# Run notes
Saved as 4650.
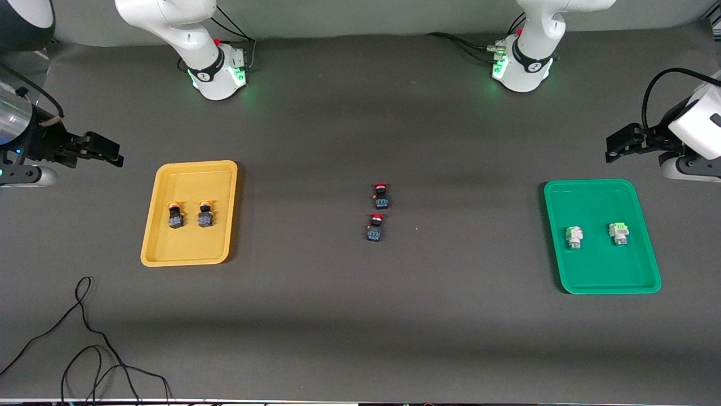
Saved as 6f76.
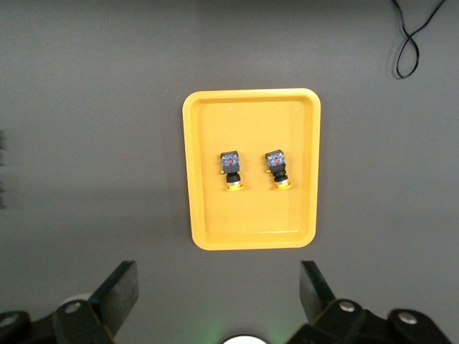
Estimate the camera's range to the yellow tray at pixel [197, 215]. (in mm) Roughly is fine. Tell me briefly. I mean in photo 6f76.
Around 594 millimetres.
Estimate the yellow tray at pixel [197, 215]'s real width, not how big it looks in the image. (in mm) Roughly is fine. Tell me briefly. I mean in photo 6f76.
Looks like 266 millimetres.
